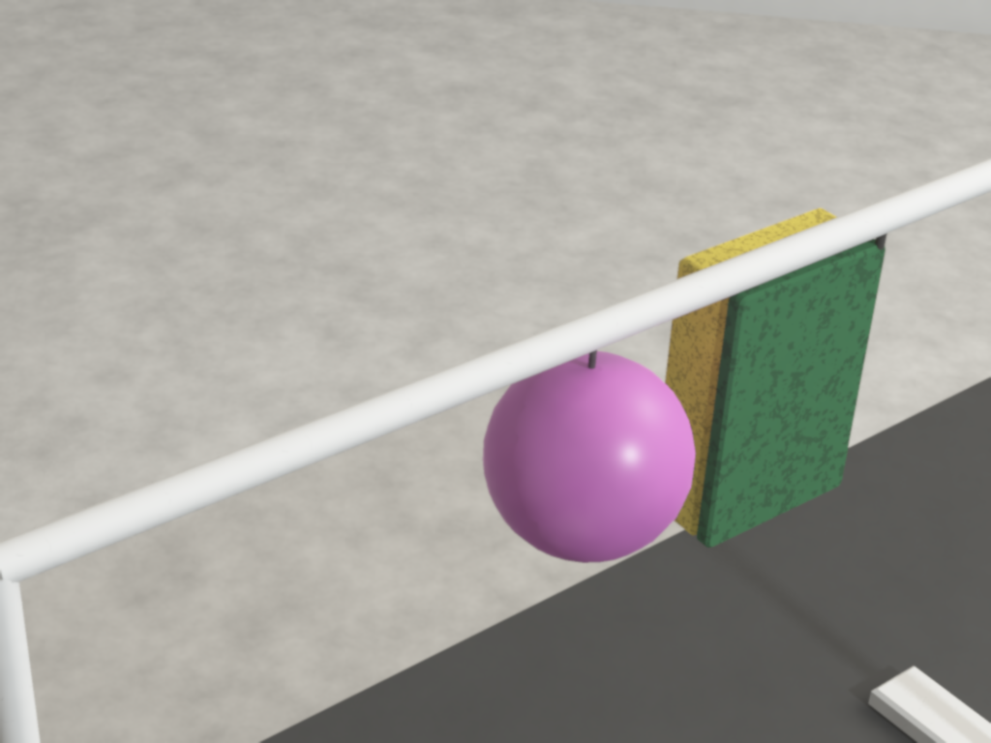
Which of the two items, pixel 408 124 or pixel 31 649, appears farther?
pixel 408 124

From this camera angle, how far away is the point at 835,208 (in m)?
2.55

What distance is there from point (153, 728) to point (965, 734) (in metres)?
0.99

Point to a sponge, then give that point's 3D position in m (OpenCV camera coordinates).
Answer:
(771, 381), at (0.080, 0.003, 0.524)

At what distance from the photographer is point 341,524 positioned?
6.268ft

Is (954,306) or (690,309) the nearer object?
(690,309)

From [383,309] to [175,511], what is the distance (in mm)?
1879

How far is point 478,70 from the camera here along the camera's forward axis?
2.87 m

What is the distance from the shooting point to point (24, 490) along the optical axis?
1932 mm

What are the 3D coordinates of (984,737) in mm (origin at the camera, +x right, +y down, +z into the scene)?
(224, 168, 827)

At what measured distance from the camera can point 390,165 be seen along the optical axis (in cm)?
258.7

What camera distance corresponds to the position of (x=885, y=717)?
0.85m

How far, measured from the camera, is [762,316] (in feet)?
1.66

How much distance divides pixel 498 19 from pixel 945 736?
2.35 meters

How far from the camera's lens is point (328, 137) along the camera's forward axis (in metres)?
2.65

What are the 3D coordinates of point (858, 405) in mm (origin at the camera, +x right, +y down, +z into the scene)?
(431, 41, 2141)

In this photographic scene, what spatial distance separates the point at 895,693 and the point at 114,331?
1.51 meters

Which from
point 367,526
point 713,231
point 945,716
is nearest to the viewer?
point 945,716
